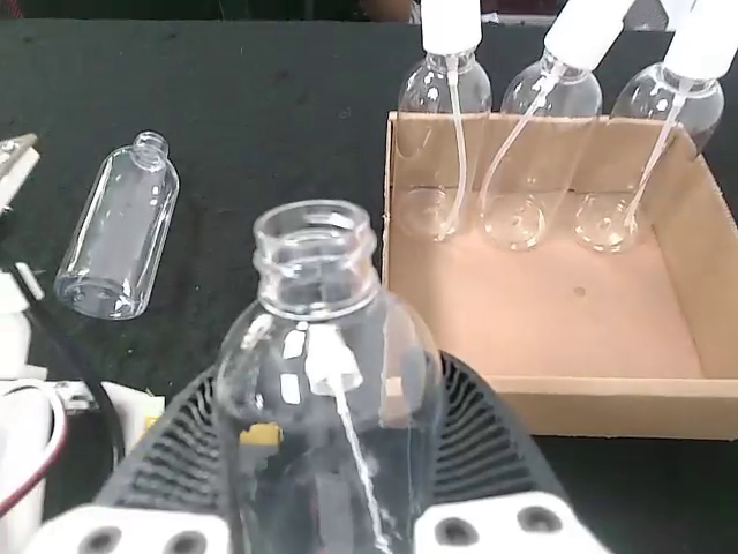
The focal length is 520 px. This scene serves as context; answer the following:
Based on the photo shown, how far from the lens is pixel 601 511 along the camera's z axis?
213 mm

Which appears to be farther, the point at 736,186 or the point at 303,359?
the point at 736,186

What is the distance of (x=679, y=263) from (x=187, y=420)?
0.245 metres

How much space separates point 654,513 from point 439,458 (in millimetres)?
170

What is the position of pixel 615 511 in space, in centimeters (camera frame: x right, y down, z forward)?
(10.2, 9.7, 21.2)

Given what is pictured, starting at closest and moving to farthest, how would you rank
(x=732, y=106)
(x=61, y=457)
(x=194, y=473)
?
(x=194, y=473) < (x=61, y=457) < (x=732, y=106)

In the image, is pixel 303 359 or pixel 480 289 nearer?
pixel 303 359

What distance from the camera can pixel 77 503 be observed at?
0.214 m

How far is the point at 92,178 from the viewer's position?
29.8cm

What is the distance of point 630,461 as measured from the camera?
220 millimetres

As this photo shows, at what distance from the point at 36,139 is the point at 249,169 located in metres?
0.134

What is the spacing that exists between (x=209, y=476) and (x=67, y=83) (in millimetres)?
336

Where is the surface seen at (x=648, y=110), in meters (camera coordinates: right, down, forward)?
(0.119, -0.067, 0.219)

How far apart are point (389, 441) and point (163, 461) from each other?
39mm

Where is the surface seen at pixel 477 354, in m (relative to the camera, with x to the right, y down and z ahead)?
(0.054, 0.039, 0.243)

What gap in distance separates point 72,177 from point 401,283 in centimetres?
19.8

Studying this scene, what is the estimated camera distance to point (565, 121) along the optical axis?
221 millimetres

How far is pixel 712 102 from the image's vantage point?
0.679 ft

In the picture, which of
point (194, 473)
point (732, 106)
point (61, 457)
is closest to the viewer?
point (194, 473)

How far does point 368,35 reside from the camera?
1.144 ft

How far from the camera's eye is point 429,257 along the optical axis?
27.0cm

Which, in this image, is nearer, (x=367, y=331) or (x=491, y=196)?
(x=367, y=331)

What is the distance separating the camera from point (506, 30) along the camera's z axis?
1.257 ft
